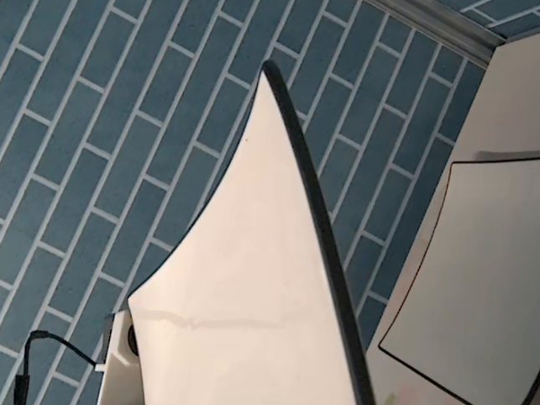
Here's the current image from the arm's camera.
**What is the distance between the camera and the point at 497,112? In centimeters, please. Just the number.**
68.3

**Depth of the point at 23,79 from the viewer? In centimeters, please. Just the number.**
65.9

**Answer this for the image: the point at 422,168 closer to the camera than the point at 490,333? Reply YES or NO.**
NO

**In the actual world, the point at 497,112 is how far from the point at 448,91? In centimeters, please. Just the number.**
11.7

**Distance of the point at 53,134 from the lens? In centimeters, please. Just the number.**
67.1

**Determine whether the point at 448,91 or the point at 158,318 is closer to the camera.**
point at 158,318

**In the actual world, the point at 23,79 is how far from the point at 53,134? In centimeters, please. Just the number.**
7.4

